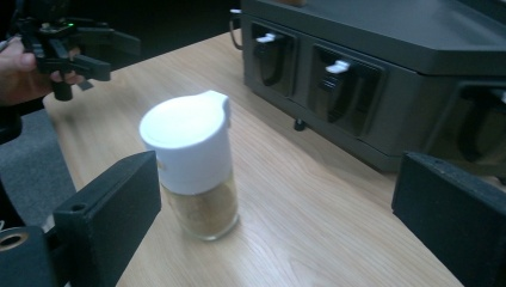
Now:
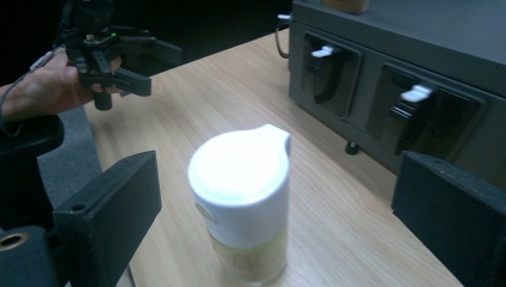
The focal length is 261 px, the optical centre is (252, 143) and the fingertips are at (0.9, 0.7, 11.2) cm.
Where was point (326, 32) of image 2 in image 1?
[269, 21]
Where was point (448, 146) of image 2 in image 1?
[366, 114]
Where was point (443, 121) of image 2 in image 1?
[366, 94]
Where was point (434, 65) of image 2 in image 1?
[351, 43]
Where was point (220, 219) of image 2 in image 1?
[168, 164]
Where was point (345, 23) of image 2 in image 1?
[283, 12]
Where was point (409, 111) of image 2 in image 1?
[333, 82]
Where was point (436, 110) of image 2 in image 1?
[358, 84]
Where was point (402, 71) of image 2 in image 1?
[328, 49]
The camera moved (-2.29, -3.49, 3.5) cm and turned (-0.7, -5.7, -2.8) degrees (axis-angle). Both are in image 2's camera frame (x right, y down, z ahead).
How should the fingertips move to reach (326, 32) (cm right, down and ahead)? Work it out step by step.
Same point in image 1: (269, 21)
Lens distortion: small
Without the rotation = (269, 21) rotated by (0.7, 5.7, 2.8) degrees = (302, 17)
Shift in x = 302 - 326 = -24 px
Pixels from centre = 302 - 252 = 50 px
Depth = (focal length * move right - pixels from centre * move ahead) / shift = (261 * (-2.29) - 50 * 3.5) / (-24) = (-597.69 - 175) / (-24) = -772.69 / (-24) = 32.2 cm
Right of the camera = (x - centre x) * depth / focal length = (326 - 252) * 32.2 / 261 = 9.1 cm
Down from the camera = (y - centre y) * depth / focal length = (32 - 143) * 32.2 / 261 = -13.7 cm
Offset = (right, down, depth) - fingertips = (9.1, -13.7, 32.2) - (0.9, 0.7, 11.2) = (8.2, -14.4, 21.0) cm
Between the fingers? no
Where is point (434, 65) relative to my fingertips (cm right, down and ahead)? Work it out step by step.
Same point in image 1: (351, 43)
Lens distortion: small
Without the rotation = (351, 43) rotated by (0.7, 5.7, 2.8) degrees = (388, 41)
Shift in x = 388 - 434 = -46 px
Pixels from centre = 388 - 252 = 136 px
Depth = (focal length * move right - pixels from centre * move ahead) / shift = (261 * (-2.29) - 136 * 3.5) / (-46) = (-597.69 - 476) / (-46) = -1073.69 / (-46) = 23.3 cm
Right of the camera ≈ 16.5 cm
Down from the camera ≈ -7.1 cm
Offset = (right, down, depth) - fingertips = (16.5, -7.1, 23.3) - (0.9, 0.7, 11.2) = (15.6, -7.8, 12.1) cm
Between the fingers? no
